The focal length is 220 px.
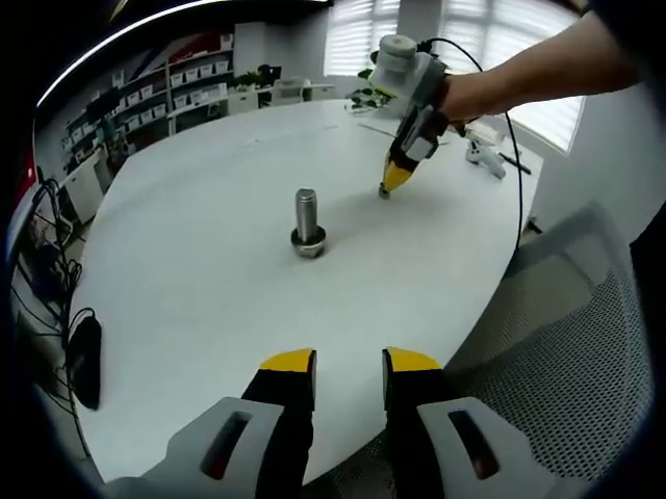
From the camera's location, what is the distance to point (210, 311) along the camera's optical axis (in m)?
0.173

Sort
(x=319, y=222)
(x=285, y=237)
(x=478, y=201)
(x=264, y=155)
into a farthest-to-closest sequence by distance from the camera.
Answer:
(x=264, y=155)
(x=478, y=201)
(x=319, y=222)
(x=285, y=237)

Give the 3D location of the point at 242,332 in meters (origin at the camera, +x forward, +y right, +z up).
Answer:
(0.164, -0.086, -0.067)

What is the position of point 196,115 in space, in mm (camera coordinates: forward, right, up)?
(3255, -3204, 2967)

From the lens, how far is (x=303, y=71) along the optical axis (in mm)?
3521

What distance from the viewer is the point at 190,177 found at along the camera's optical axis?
0.354 metres

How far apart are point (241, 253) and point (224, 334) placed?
9.5 cm

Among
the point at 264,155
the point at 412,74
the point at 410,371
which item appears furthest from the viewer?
the point at 264,155

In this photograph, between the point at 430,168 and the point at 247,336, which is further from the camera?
the point at 430,168

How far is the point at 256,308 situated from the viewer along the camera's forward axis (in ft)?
0.596

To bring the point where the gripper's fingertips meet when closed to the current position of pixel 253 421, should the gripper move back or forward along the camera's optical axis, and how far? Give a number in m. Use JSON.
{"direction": "back", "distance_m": 0.075}

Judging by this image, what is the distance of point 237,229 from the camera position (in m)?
0.250

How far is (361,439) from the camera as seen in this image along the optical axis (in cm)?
11.3

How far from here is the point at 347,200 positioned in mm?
305

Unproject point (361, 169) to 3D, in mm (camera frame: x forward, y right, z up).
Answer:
(380, 32, 151)

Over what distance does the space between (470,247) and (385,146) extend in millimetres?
355

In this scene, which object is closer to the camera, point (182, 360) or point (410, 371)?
point (410, 371)

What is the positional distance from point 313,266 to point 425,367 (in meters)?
0.154

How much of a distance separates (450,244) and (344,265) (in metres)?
0.139

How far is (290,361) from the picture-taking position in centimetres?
9.1

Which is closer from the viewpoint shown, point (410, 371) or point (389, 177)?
point (410, 371)

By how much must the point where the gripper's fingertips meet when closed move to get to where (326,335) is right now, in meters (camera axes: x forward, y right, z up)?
(0.046, -0.012, -0.016)

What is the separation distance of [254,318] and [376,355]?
0.107 m

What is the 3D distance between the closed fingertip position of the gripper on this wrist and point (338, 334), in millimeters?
50

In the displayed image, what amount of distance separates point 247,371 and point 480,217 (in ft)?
1.222

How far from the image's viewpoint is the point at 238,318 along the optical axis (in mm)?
172

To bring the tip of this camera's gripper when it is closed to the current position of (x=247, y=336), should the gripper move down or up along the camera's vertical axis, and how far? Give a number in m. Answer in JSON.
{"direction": "down", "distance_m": 0.019}
